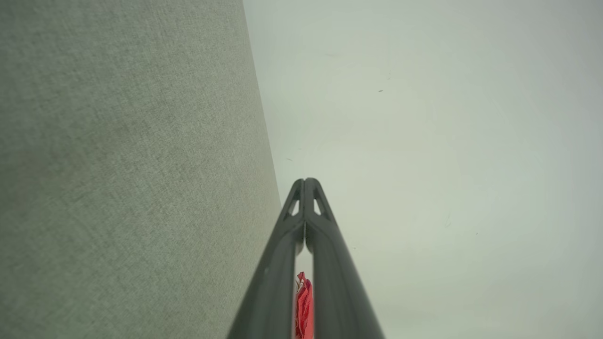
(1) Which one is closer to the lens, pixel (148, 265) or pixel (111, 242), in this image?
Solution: Pixel (111, 242) is the nearer one.
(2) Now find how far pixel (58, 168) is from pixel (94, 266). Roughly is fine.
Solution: They're about 2 inches apart.
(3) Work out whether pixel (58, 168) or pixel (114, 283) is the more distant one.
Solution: Looks like pixel (114, 283).
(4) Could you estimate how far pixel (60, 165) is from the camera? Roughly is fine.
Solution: Estimated at 4 inches.
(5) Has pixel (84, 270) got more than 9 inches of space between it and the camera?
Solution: Nope
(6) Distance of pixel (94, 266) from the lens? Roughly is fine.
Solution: 5 inches from the camera.
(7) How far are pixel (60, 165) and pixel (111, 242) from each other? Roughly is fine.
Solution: My estimate is 2 inches.
